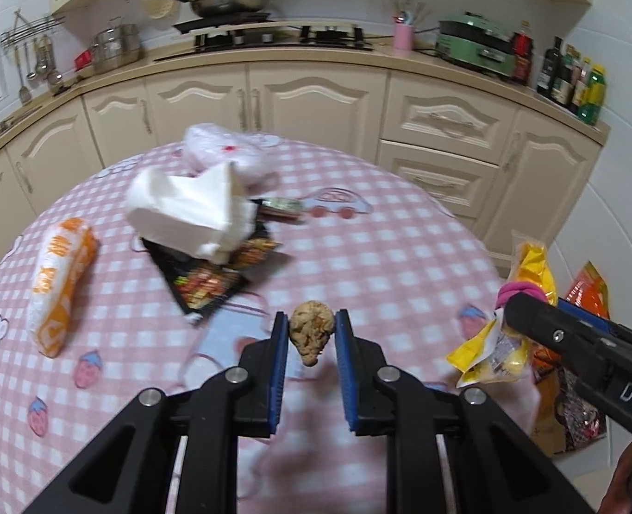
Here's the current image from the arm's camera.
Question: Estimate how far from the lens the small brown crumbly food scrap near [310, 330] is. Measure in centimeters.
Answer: 12.4 centimeters

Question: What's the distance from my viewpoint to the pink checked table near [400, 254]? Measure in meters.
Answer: 0.223 meters

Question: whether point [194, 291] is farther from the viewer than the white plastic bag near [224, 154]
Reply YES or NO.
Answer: NO

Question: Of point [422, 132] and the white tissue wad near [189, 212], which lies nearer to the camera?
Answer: The white tissue wad near [189, 212]

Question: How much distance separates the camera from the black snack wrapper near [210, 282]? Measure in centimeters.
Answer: 19.0 centimeters

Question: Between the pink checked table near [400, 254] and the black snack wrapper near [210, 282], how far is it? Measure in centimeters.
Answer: 14.7 centimeters

